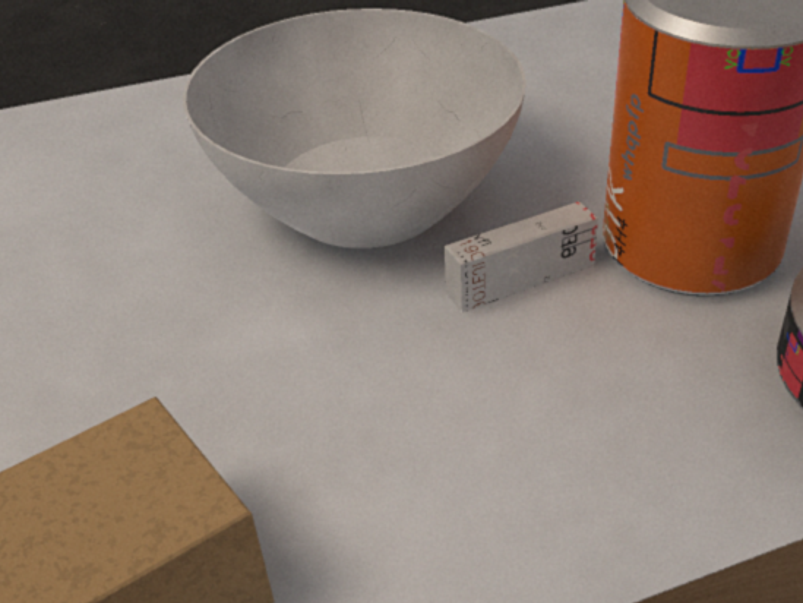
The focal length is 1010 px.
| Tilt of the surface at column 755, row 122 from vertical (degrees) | 0 |
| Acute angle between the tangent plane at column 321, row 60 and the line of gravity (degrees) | 25 |
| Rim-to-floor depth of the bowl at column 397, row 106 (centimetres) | 4.9 |
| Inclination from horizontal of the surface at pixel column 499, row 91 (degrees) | 67 |
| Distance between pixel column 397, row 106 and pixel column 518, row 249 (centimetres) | 12.5 |
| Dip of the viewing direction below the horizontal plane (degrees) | 40 |
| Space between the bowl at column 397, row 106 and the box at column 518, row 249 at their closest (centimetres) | 1.7 |
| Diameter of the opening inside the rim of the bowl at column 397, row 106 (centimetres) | 13.4 |
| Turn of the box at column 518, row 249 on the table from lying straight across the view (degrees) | 25 |
